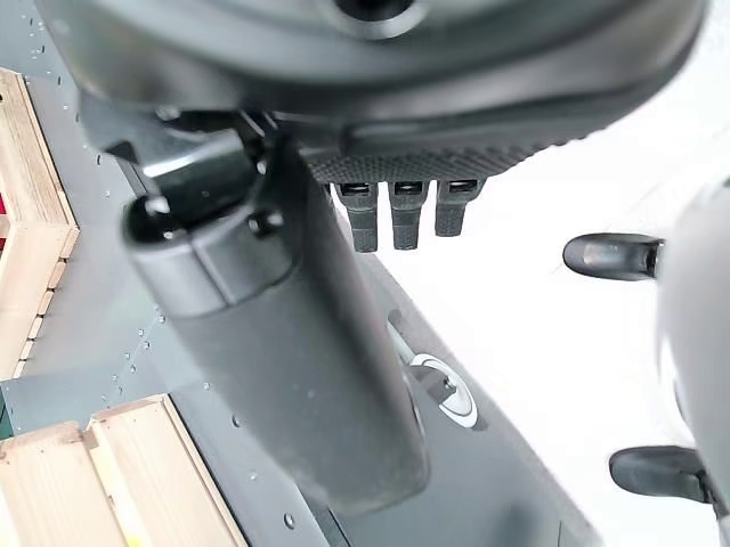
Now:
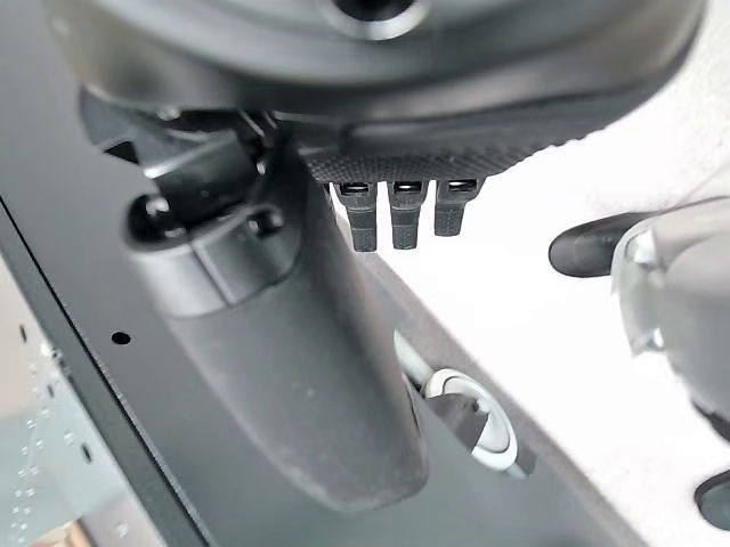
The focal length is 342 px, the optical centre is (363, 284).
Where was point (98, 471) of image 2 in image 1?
hidden
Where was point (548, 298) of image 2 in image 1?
[507, 301]
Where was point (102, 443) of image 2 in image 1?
hidden
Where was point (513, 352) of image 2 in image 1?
[480, 343]
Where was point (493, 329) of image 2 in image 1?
[465, 324]
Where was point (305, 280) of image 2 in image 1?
on the gripper
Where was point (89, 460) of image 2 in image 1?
hidden
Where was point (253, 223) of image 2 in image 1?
on the gripper
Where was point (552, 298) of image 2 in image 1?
[510, 301]
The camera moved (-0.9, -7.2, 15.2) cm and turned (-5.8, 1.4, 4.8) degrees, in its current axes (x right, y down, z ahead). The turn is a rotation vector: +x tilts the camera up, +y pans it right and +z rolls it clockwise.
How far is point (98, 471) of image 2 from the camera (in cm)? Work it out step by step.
Match in image 1: hidden, so can't triangulate
Depth ≈ 21.4 cm
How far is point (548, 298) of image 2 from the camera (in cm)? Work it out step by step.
Match in image 1: (507, 301)
Lens distortion: small
Corrected for the turn = (507, 301) rotated by (5.8, -1.4, -4.8) degrees = (497, 255)
Disparity in x = 497 − 548 = -51 px
Pixels from centre = 497 − 363 = 134 px
Depth = (focal length × move right − pixels from centre × move ahead) ÷ disparity = (342 × (-0.9) − 134 × 15.2) ÷ (-51) = (-307.8 − 2036.8) ÷ (-51) = -2344.6 ÷ (-51) = 46.0 cm
